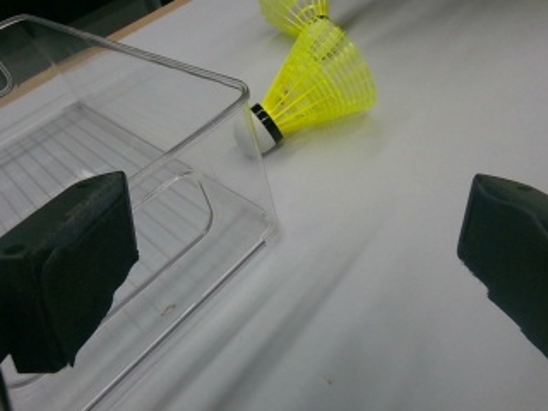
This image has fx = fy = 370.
* **the spot at (245, 226) depth value:** 192 mm
* **the spot at (16, 156)–the spot at (415, 367) distance:** 311 mm
* **farther target (the spot at (333, 134), the spot at (415, 367)):** The spot at (333, 134)
* **distant one of the spot at (464, 372), the spot at (16, 156):** The spot at (16, 156)
* **Euclidean distance the spot at (333, 134) to the spot at (245, 226):** 86 mm
* **nearer to lens (the spot at (43, 355) / the spot at (463, 53)):** The spot at (43, 355)
* **measured distance the spot at (464, 372) to the spot at (43, 355):** 128 mm
